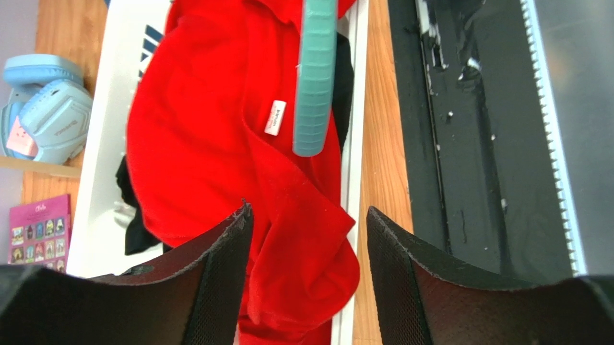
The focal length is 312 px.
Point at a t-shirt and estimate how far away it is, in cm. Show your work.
Pixel: (202, 144)
Edges: (135, 194), (341, 156)
Apparent span = sqrt((341 - 135)^2 + (194 - 156)^2) = 209 px
True span ≈ 16.2 cm
Depth = focal length * true span / apparent span = 312 * 16.2 / 209 = 24.2 cm
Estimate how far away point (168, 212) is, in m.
0.24
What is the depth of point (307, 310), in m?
0.20
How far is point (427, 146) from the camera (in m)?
0.39
